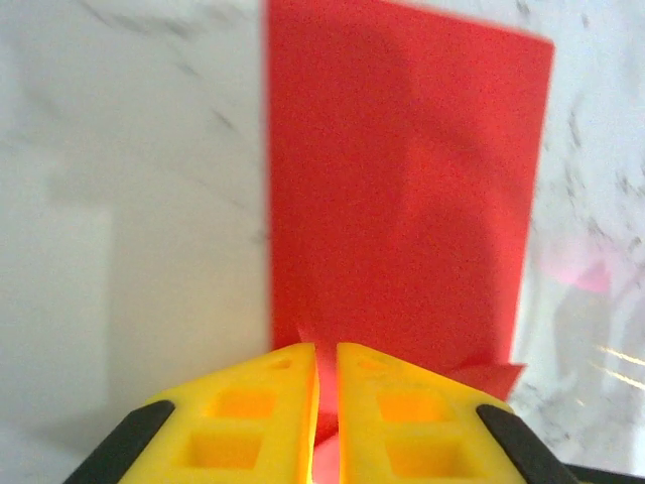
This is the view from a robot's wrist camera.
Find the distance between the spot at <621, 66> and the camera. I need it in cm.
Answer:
15.8
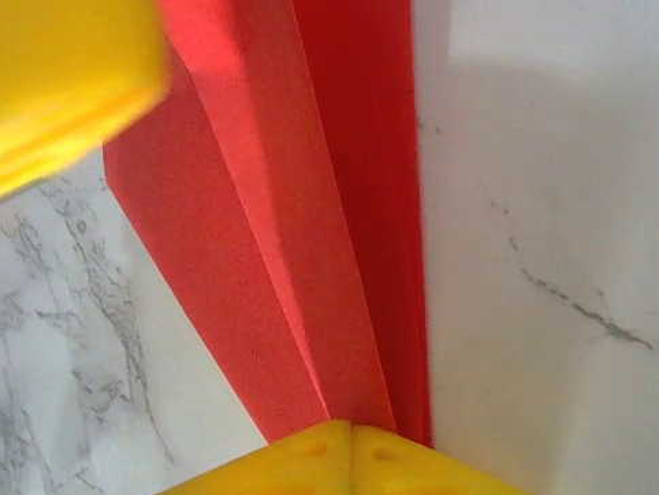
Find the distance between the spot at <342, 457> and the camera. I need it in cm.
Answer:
7.7
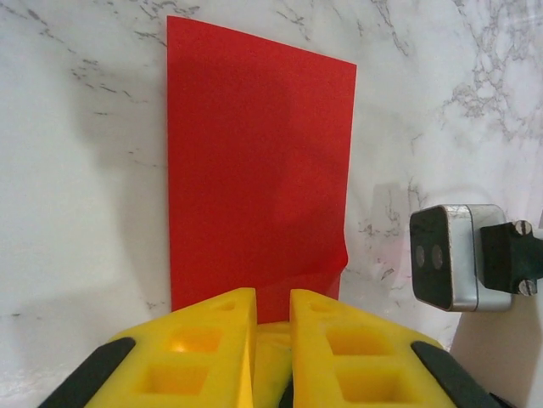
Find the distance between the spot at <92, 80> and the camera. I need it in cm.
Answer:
9.2
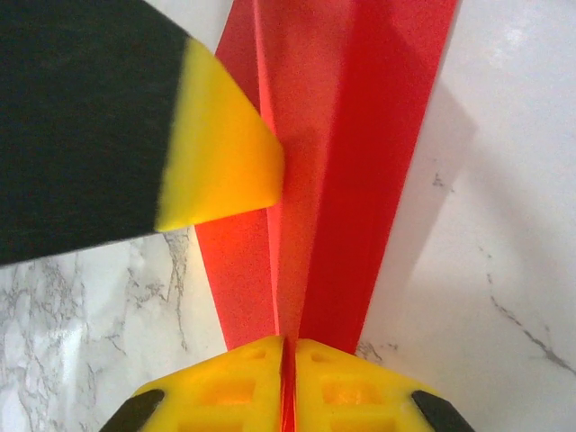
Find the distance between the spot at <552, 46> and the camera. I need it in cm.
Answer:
7.9
